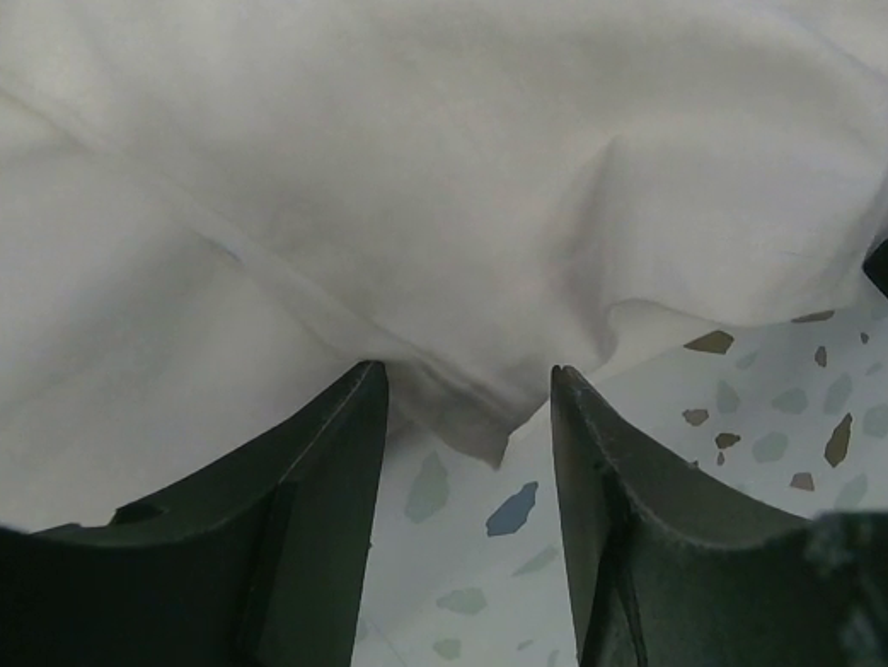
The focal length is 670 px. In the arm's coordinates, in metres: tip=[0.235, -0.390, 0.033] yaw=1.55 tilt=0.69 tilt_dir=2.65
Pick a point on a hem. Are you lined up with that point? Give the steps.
Hem: pixel (459, 417)
Spot straight below the gripper: (457, 367)
Offset right in the image ~ 0.001 m
Offset up in the image ~ -0.015 m
Image right, in the arm's axes = (cos(yaw), sin(yaw)) = (cos(1.55), sin(1.55)) = (0.021, 1.000)
Image up, in the arm's axes = (-sin(yaw), cos(yaw)) = (-1.000, 0.021)
Move = offset right * image right + offset up * image up = 0.001 * (0.021, 1.000) + (-0.015) * (-1.000, 0.021) = (0.015, 0.001) m
Target = tip + move = (0.235, -0.390) + (0.015, 0.001) = (0.250, -0.389) m
Distance to move = sqrt(0.015**2 + 0.001**2) = 0.015 m
Lined up (within 0.02 m)? 0.015 < 0.02, so yes
